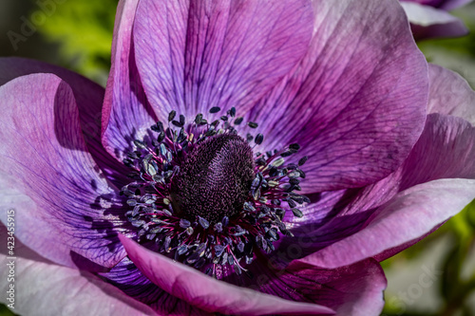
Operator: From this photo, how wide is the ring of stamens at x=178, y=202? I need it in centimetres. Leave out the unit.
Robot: 2.4
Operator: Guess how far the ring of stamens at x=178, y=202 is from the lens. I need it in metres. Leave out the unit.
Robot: 0.129
